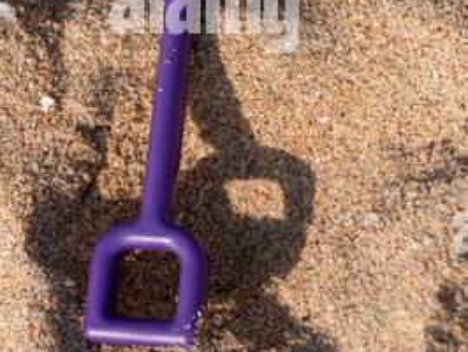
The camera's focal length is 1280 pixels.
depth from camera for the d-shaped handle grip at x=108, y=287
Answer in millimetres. 771
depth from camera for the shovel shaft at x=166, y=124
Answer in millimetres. 787
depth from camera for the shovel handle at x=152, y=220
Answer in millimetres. 771
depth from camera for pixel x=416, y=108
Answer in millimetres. 811
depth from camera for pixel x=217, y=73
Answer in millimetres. 834
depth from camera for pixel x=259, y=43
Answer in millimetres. 833
